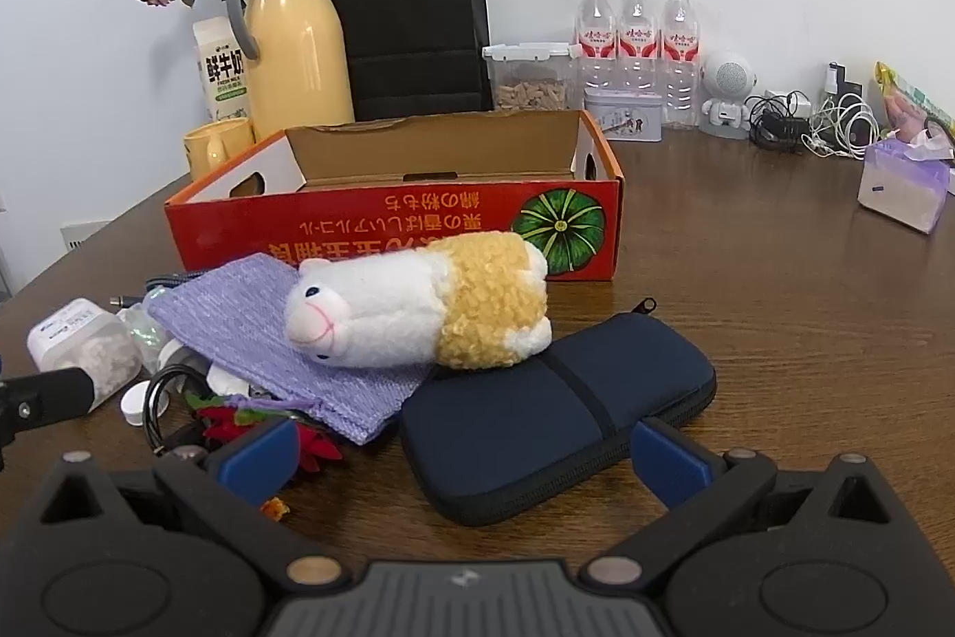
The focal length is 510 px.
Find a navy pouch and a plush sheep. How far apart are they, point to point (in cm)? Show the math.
Navy pouch: at (498, 441), depth: about 19.1 cm
Plush sheep: at (464, 301), depth: about 20.5 cm
Gap across the image: about 5.5 cm
Depth gap = 20.5 - 19.1 = 1.4 cm
Straight-line distance = sqrt(gap across the image^2 + depth gap^2) = sqrt(5.5^2 + 1.4^2) = 5.7 cm
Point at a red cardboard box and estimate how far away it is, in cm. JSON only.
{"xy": [265, 199], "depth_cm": 32.2}
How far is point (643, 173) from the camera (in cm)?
52.7
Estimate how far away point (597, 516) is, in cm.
18.3
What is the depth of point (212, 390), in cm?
21.6
